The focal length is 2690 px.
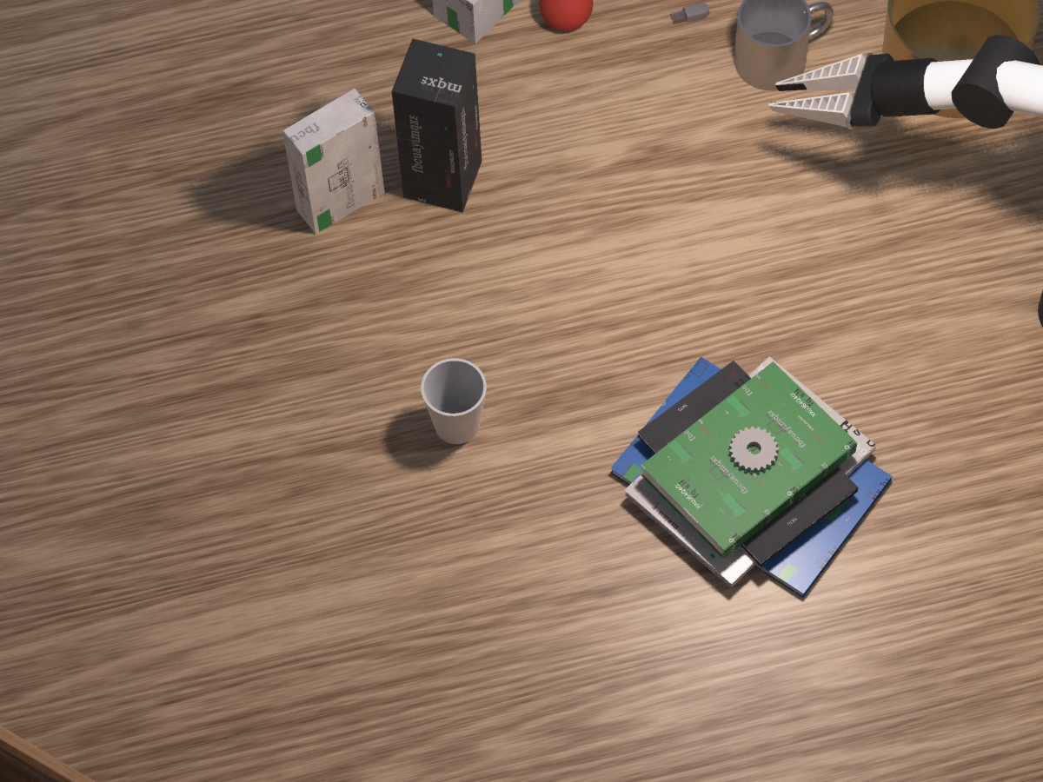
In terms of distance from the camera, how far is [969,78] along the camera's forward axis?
9.057 ft

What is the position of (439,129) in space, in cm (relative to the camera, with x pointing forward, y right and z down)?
(288.9, -8.8, -28.1)

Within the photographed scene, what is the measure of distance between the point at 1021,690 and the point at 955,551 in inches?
6.52

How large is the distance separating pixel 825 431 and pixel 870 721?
0.310 metres

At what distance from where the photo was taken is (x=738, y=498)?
2792mm

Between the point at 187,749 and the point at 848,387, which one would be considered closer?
the point at 187,749

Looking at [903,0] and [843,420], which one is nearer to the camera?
[843,420]

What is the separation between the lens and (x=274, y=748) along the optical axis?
273.1cm

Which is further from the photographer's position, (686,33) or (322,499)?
(686,33)

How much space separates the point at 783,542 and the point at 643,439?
0.190 metres

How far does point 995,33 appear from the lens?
312.2cm

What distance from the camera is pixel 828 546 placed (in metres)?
2.811

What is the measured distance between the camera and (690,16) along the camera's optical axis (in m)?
3.133

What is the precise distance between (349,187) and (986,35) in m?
0.765

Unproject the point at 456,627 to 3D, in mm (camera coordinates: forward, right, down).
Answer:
(2789, -67, 245)

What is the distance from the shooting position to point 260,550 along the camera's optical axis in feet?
9.304

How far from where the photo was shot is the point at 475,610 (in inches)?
110.16
